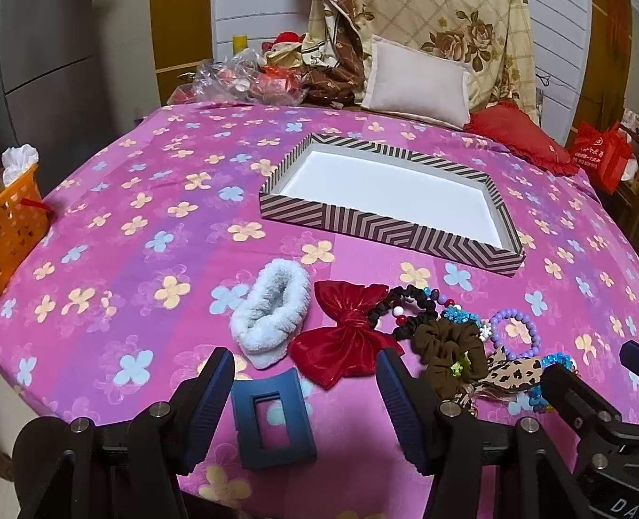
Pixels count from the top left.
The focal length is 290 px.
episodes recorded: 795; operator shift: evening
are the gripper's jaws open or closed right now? open
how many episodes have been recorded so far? 795 episodes
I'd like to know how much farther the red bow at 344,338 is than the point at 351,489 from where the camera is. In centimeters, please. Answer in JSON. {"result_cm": 7.2}
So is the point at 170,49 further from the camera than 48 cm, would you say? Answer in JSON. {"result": true}
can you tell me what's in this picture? black gripper jaws reach over a bed with a pink flowered cover, where a red bow, a fluffy white band, a blue frame, some bracelets and hair ties, and a shallow striped box are laid out, with pillows and bags behind.
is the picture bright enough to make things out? yes, it's well lit
